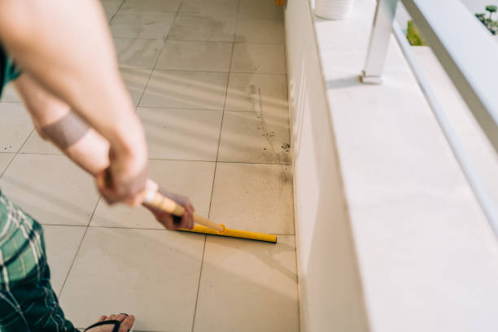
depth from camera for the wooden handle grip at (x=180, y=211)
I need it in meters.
It's about 1.58m away.
